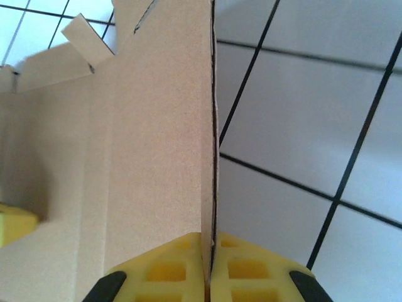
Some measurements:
Is it more than 80 mm from the camera to the spot at pixel (384,35)?
A) Yes
B) No
Answer: A) Yes
Is it more than 100 mm from the camera to the spot at pixel (157,29)?
A) Yes
B) No
Answer: A) Yes
Is it more than 120 mm from the camera to the spot at pixel (302,224)?
A) No
B) Yes
Answer: B) Yes
